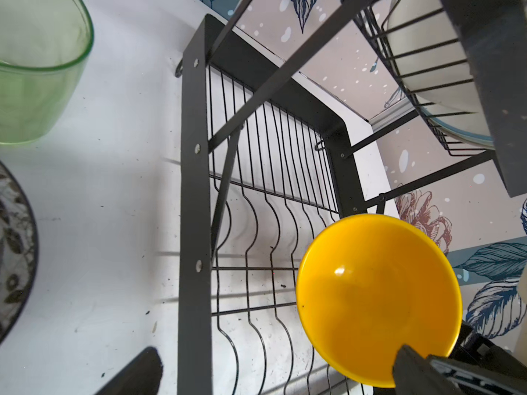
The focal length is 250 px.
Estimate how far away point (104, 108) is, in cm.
22.7
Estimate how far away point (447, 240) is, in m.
0.678
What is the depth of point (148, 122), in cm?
25.3
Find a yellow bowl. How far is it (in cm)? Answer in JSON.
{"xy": [379, 294], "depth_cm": 20.0}
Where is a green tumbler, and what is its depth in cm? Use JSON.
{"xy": [40, 34], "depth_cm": 16.3}
